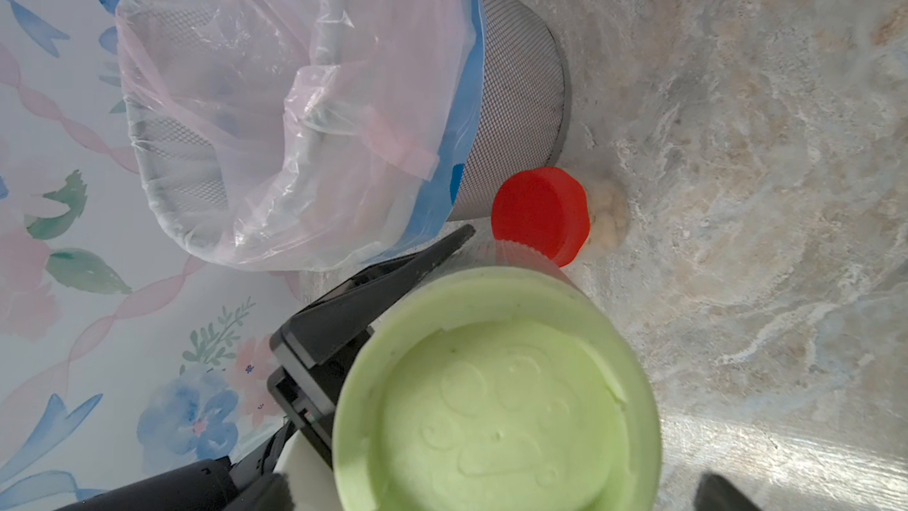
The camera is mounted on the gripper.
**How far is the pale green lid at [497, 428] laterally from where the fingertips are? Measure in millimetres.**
left: 1 mm

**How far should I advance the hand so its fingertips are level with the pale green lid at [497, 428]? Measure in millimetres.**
13 mm

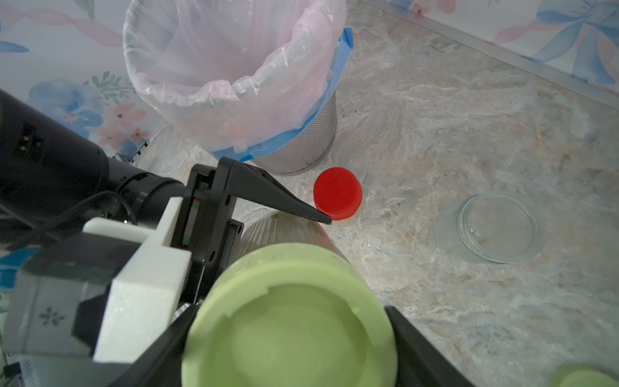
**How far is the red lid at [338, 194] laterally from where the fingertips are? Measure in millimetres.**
right: 58 mm

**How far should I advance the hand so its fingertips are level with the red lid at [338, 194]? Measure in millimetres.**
214 mm

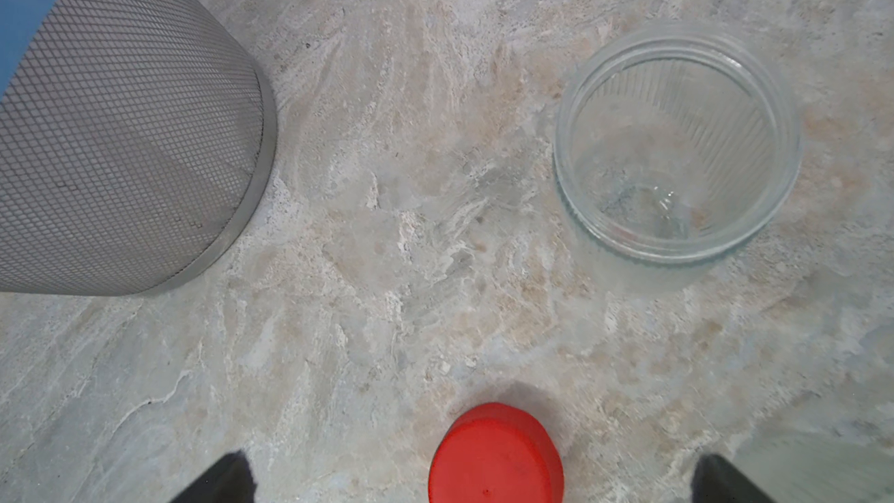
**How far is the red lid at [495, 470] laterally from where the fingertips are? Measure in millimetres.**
right: 8 mm

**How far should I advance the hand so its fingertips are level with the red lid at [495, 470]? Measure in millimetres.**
95 mm

